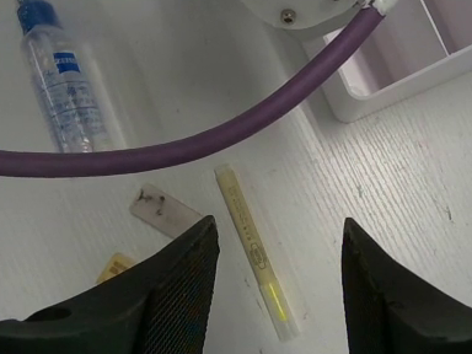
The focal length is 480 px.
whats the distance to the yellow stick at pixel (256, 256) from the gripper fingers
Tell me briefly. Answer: Close to 6.3 inches.
